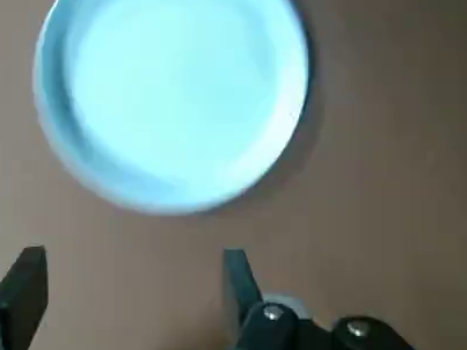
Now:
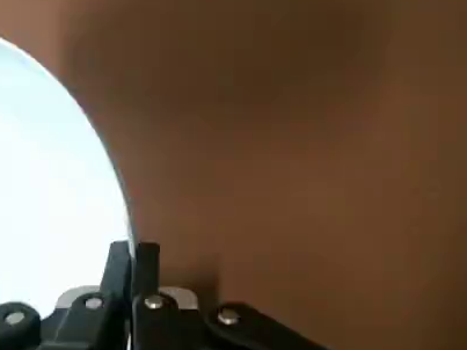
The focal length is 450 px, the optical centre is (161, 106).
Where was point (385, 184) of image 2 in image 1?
[389, 155]
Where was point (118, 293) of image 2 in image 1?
on the gripper
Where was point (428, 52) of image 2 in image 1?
[379, 4]
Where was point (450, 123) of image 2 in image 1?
[431, 69]
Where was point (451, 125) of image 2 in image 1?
[433, 71]
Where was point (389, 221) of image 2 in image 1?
[410, 194]
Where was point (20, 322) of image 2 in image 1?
on the gripper
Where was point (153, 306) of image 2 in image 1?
on the gripper
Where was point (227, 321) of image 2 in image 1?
on the gripper
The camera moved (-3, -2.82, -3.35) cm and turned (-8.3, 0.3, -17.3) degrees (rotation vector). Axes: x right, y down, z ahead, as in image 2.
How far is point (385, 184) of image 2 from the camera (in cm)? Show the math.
Same point in image 1: (389, 155)
Lens distortion: small
Without the rotation = (389, 155) rotated by (8.3, -0.3, 17.3) degrees = (368, 155)
Parallax in y = 155 − 184 = -29 px
Pixels from centre = 155 − 106 = 49 px
Depth = (focal length × move down − pixels from centre × move ahead) / parallax = (450 × (-2.82) − 49 × (-3.35)) / (-29) = (-1269 − (-164.15)) / (-29) = -1104.85 / (-29) = 38.1 cm
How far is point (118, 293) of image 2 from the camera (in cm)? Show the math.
Same point in image 1: it moves with the camera, so can't triangulate
Depth by eye ≈ 11.6 cm
